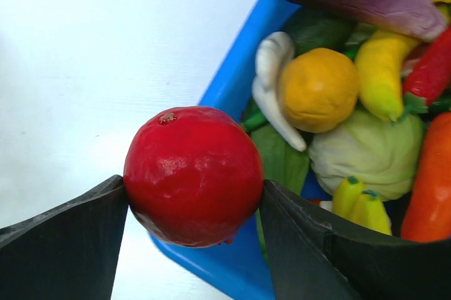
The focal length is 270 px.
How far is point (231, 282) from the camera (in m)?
0.20
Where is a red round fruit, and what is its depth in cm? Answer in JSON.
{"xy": [193, 170], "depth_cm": 11.5}
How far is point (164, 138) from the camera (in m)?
0.12
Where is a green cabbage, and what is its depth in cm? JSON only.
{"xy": [369, 149], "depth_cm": 20.8}
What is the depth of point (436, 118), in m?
0.20
